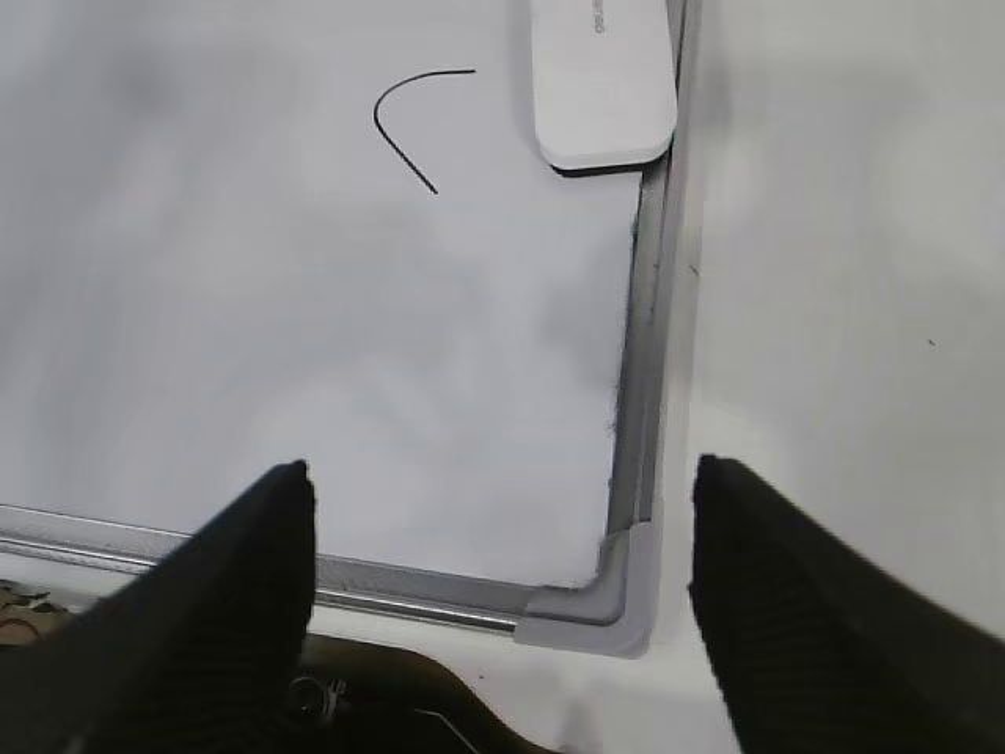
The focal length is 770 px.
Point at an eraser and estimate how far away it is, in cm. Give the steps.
Location: (605, 77)
Opposite edges: (533, 85), (674, 85)
Size in pixels = 674 - 533 = 141 px
Physical size ~ 6.2 cm
Depth = focal length * physical size / size in pixels = 770 * 6.2 / 141 = 33.9 cm
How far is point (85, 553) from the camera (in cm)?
31.0
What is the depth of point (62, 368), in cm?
34.7
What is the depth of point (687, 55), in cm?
37.7
